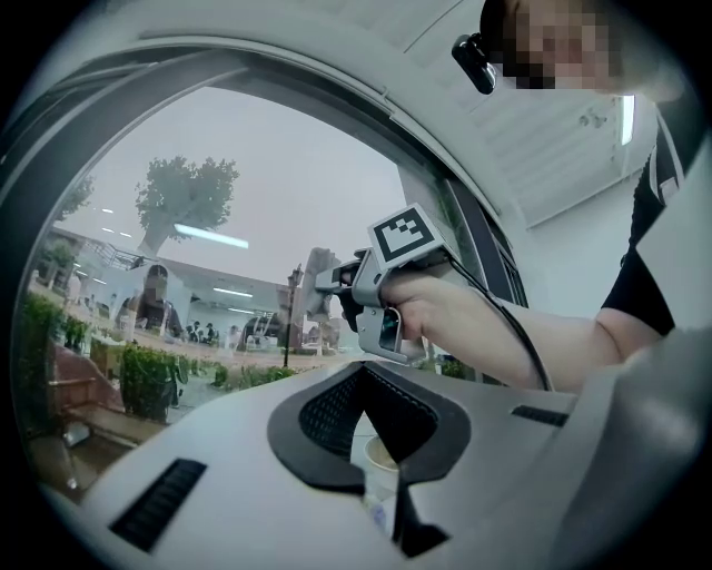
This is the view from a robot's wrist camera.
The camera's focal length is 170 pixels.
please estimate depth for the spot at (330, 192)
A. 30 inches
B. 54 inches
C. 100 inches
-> A
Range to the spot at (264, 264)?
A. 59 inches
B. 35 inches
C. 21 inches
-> C
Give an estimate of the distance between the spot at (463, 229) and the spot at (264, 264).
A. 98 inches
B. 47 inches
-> B
